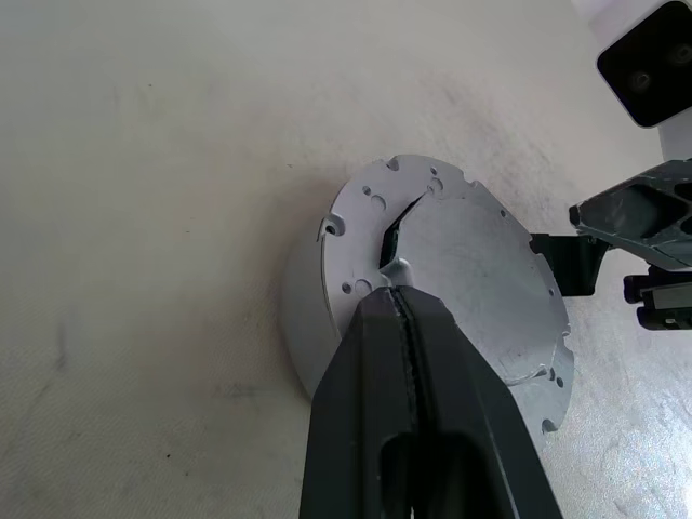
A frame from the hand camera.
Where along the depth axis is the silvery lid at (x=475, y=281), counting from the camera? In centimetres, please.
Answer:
Approx. 12.7 cm.
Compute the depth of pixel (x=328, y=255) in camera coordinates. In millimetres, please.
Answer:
Approx. 108 mm.
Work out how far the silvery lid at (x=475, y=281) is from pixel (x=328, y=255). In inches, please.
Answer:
Approx. 1.9 in.
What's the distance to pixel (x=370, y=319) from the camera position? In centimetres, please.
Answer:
Approx. 7.7 cm.
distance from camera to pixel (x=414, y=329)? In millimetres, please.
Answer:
Approx. 73 mm.
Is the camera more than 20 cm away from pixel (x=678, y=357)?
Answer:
Yes.
